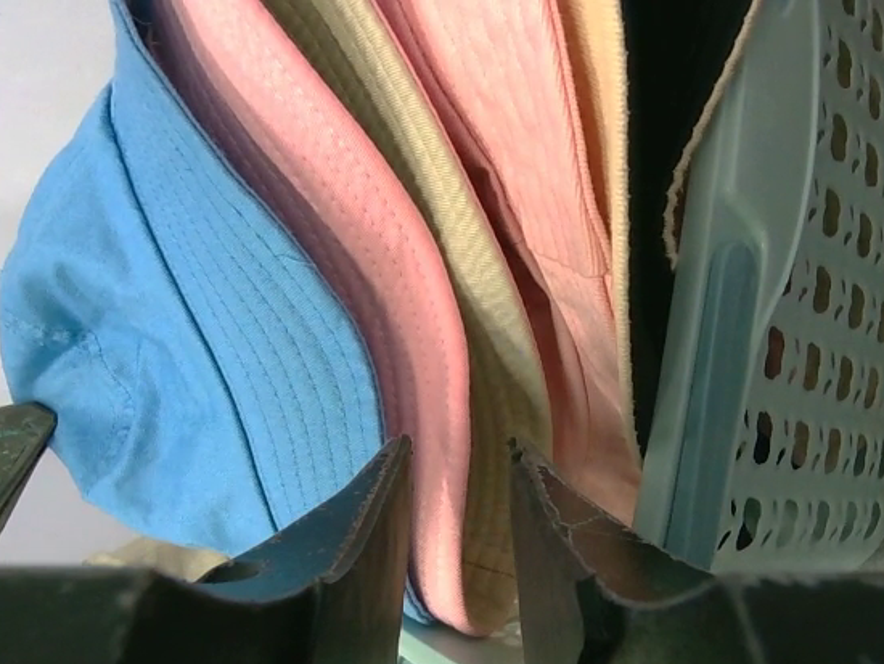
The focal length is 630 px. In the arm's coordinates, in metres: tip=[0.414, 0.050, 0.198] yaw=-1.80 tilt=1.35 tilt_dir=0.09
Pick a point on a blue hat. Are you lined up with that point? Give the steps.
Blue hat: at (198, 362)
Spot straight below the gripper: (461, 458)
Error right in the image ≈ -0.067 m
Error up in the image ≈ 0.034 m
Image right, in the arm's axes = (cos(yaw), sin(yaw)) = (cos(-1.80), sin(-1.80)) = (-0.227, -0.974)
Image up, in the arm's axes = (-sin(yaw), cos(yaw)) = (0.974, -0.227)
Move = error right × image right + error up × image up = -0.067 × (-0.227, -0.974) + 0.034 × (0.974, -0.227) = (0.048, 0.058) m
Target = tip + move = (0.414, 0.050) + (0.048, 0.058) = (0.462, 0.108) m
Length of the move = √(0.048² + 0.058²) = 0.075 m
Lined up (within 0.02 m)? 0.075 ≥ 0.02, so no
